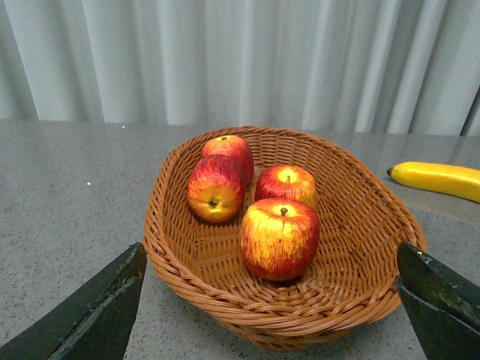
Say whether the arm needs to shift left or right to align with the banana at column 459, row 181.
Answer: right
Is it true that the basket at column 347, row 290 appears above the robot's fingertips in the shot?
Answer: no
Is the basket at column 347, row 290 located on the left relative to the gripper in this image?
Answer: no
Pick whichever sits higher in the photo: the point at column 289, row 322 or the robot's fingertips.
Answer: the robot's fingertips
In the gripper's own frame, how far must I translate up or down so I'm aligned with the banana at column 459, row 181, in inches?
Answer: 5.4 inches down
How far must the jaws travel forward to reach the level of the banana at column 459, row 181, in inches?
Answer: 11.2 inches
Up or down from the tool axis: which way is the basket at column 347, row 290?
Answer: down
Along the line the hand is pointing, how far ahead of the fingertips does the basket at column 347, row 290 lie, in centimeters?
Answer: 10.2 centimeters
